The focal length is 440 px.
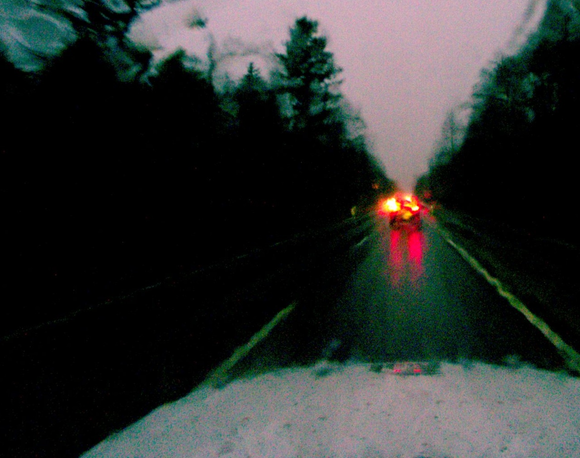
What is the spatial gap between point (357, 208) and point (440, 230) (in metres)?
28.9

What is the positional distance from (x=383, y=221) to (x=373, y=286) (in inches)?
627

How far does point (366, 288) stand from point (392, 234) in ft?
52.3

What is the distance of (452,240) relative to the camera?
15381 millimetres

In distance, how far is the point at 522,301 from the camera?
6.00 metres

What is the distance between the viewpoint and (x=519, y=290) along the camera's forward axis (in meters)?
6.39

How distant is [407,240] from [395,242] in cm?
66

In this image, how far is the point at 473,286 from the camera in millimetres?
7201

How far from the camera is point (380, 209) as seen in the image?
23.1 m

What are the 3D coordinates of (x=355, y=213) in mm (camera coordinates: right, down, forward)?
(7524, -1600, 49391)

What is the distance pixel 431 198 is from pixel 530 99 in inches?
863

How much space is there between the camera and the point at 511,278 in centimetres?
792

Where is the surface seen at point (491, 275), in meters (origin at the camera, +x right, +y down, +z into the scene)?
(3.86, 0.94, 7.89)

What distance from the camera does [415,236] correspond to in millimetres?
22590

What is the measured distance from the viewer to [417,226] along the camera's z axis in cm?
2253

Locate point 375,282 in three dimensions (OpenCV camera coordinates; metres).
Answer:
(1.57, 0.98, 7.91)

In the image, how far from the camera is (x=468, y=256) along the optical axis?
10602 mm
